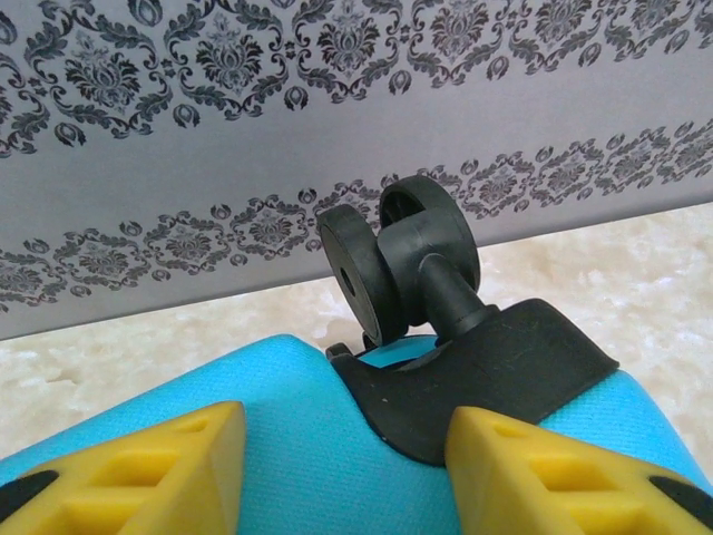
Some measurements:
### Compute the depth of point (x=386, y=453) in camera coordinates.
About 10.3 cm

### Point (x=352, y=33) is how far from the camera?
About 21.6 cm

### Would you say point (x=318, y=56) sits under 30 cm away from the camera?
Yes

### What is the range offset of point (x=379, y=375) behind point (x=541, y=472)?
About 4.5 cm

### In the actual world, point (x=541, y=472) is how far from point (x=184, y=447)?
About 5.9 cm

